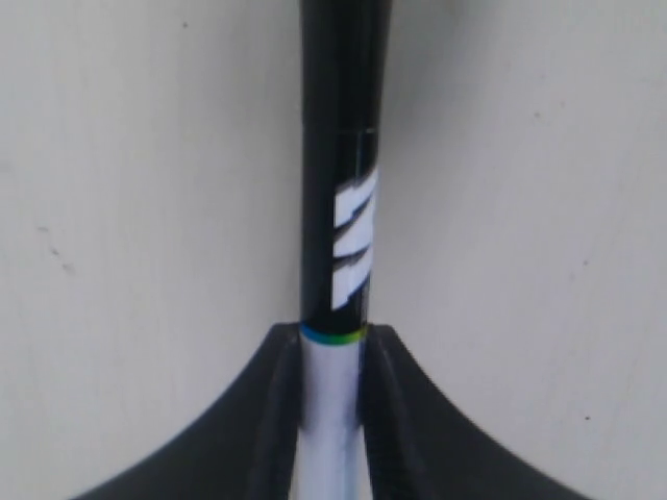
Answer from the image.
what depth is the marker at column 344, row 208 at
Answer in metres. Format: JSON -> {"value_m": 0.092}
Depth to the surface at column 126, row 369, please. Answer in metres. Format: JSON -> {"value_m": 0.144}
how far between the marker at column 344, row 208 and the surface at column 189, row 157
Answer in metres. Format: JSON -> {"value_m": 0.050}
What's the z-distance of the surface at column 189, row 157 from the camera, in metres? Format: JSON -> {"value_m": 0.124}
